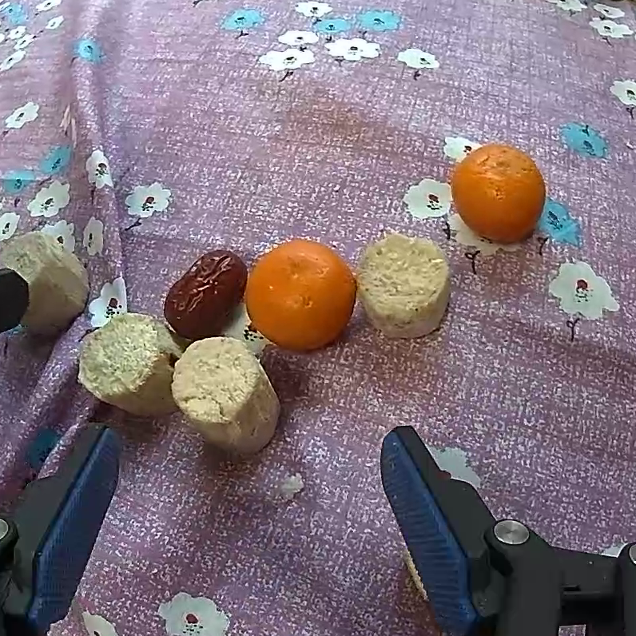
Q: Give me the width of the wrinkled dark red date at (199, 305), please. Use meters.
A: Approximately 0.020 m
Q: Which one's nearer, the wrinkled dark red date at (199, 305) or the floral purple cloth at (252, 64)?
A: The wrinkled dark red date
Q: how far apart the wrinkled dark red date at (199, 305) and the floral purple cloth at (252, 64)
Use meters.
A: Approximately 0.145 m
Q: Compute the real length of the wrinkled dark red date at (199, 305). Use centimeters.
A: Approximately 3.1 cm
